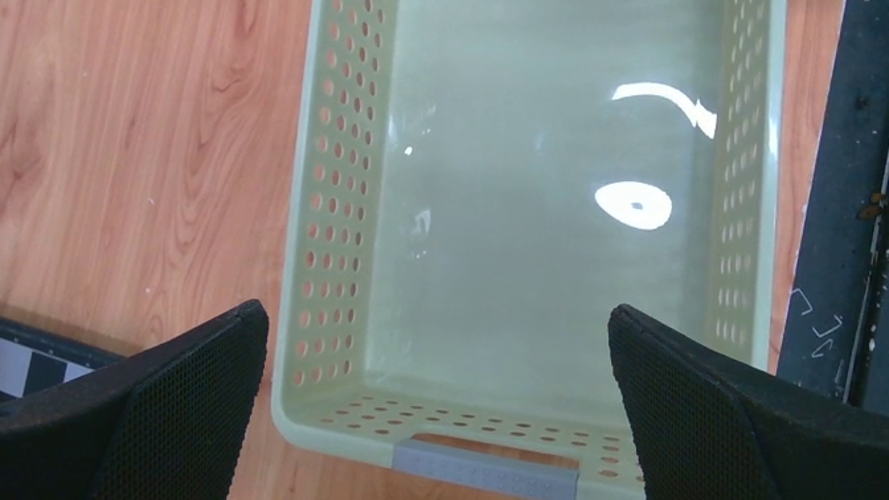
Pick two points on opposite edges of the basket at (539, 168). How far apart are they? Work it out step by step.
Real size ≈ 20.7 cm
Edge pixels: (295, 181), (773, 222)
Size in pixels = √((773 - 295)² + (222 - 181)²) = 480 px
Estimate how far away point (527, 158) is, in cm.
32.9
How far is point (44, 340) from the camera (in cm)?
40.5
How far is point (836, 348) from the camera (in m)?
0.283
